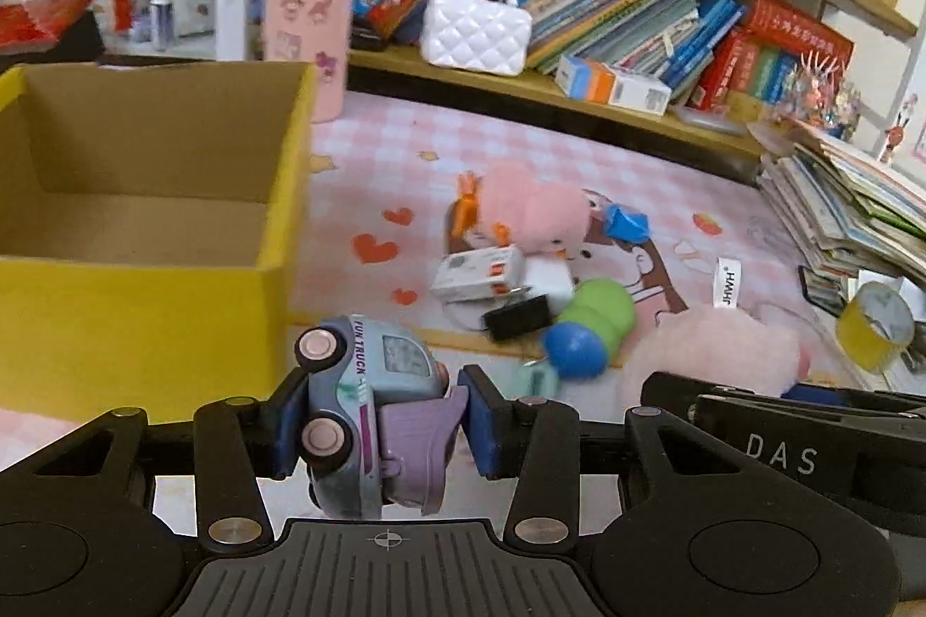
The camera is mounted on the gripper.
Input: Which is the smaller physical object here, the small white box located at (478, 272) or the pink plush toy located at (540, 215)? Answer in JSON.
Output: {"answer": "small white box"}
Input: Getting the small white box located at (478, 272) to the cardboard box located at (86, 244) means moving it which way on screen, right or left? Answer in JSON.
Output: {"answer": "left"}
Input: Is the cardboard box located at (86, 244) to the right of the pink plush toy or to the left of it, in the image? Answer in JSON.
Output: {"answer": "left"}
